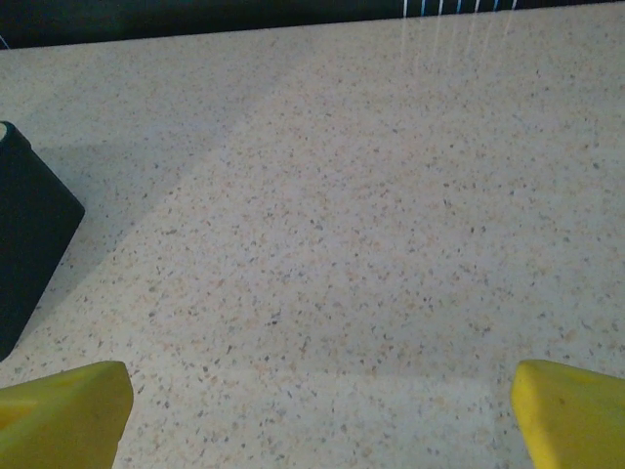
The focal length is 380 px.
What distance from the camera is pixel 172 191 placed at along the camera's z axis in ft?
0.932

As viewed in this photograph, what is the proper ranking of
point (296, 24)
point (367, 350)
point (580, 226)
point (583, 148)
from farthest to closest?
point (296, 24)
point (583, 148)
point (580, 226)
point (367, 350)

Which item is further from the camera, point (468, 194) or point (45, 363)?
point (468, 194)

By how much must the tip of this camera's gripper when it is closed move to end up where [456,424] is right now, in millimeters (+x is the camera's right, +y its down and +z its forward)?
(63, 49, 78)

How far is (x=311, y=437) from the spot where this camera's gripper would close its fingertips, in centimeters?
10.0

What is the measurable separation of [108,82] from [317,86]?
225mm

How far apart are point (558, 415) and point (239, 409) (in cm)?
14.6

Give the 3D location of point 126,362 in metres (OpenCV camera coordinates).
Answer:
(-0.102, 0.068, 0.207)

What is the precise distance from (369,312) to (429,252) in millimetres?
53

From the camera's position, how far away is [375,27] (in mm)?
398

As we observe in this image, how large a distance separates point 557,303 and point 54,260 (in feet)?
1.001

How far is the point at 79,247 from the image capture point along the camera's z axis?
0.858ft

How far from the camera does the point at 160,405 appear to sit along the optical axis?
191 millimetres

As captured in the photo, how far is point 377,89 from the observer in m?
0.331

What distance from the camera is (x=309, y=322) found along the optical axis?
0.209m

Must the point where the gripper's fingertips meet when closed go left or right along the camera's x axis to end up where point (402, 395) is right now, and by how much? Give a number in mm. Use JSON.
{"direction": "right", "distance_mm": 41}

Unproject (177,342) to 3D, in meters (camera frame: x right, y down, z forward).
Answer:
(-0.076, 0.058, 0.211)

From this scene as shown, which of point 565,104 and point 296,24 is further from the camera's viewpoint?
point 296,24

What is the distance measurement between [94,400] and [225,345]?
0.128 m

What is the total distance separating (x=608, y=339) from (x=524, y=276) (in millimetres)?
47

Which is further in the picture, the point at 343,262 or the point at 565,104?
the point at 565,104

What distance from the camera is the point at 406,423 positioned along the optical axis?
0.174m

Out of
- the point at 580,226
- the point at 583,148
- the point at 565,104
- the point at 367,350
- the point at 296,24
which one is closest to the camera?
the point at 367,350

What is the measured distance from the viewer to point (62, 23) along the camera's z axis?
1.539 ft

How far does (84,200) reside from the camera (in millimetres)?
290

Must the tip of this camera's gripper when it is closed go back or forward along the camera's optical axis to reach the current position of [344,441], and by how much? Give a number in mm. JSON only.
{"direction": "forward", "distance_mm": 79}

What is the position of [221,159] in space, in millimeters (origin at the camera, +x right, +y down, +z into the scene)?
(-73, -62, 299)
